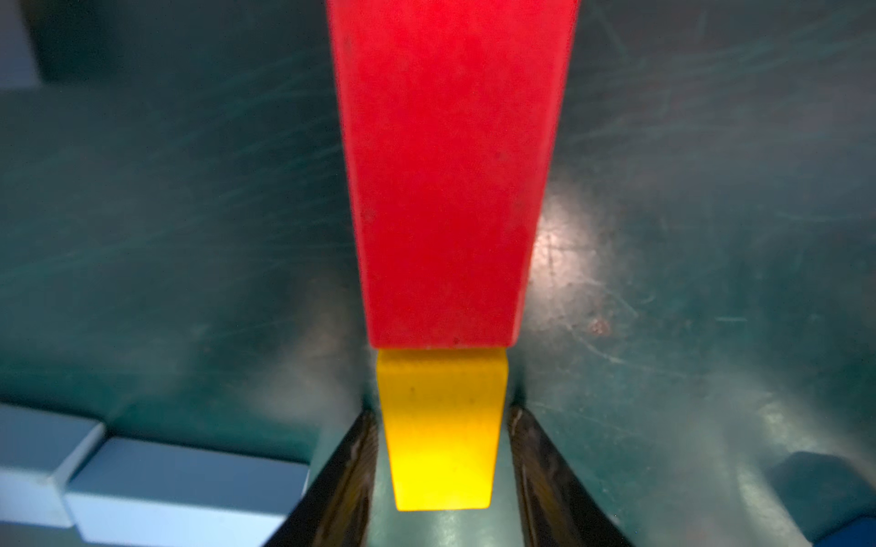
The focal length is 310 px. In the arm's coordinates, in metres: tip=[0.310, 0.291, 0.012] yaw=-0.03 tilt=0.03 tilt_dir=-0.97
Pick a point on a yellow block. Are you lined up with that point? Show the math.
Yellow block: at (442, 388)
Where the gripper would land: (451, 444)
Error right in the image ≈ -0.004 m
Error up in the image ≈ 0.037 m
Image right, in the arm's axes = (cos(yaw), sin(yaw)) = (cos(-0.03), sin(-0.03)) = (1.000, -0.030)
Image up, in the arm's axes = (-sin(yaw), cos(yaw)) = (0.030, 1.000)
Move = error right * image right + error up * image up = -0.004 * (1.000, -0.030) + 0.037 * (0.030, 1.000) = (-0.003, 0.037) m
New position = tip + move = (0.310, 0.291) + (-0.003, 0.037) = (0.307, 0.328) m
Distance to move = sqrt((-0.003)^2 + 0.037^2) = 0.037 m
Lined up (within 0.02 m)? 0.037 >= 0.02, so no
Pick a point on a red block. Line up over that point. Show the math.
Red block: at (433, 266)
Where the gripper would land: (451, 444)
Error right in the image ≈ -0.006 m
Error up in the image ≈ 0.065 m
Image right, in the arm's axes = (cos(yaw), sin(yaw)) = (cos(-0.03), sin(-0.03)) = (1.000, -0.030)
Image up, in the arm's axes = (-sin(yaw), cos(yaw)) = (0.030, 1.000)
Move = error right * image right + error up * image up = -0.006 * (1.000, -0.030) + 0.065 * (0.030, 1.000) = (-0.004, 0.065) m
New position = tip + move = (0.310, 0.291) + (-0.004, 0.065) = (0.306, 0.356) m
Distance to move = sqrt((-0.004)^2 + 0.065^2) = 0.065 m
Lined up to begin with (within 0.02 m)? 0.065 >= 0.02, so no
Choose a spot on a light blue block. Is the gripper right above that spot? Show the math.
Light blue block: at (153, 494)
Where the gripper would land: (451, 444)
Error right in the image ≈ -0.082 m
Error up in the image ≈ -0.002 m
Image right, in the arm's axes = (cos(yaw), sin(yaw)) = (cos(-0.03), sin(-0.03)) = (1.000, -0.030)
Image up, in the arm's axes = (-sin(yaw), cos(yaw)) = (0.030, 1.000)
Move = error right * image right + error up * image up = -0.082 * (1.000, -0.030) + (-0.002) * (0.030, 1.000) = (-0.082, 0.000) m
New position = tip + move = (0.310, 0.291) + (-0.082, 0.000) = (0.228, 0.291) m
Distance to move = sqrt((-0.082)^2 + 0.000^2) = 0.082 m
Lined up (within 0.02 m)? 0.082 >= 0.02, so no
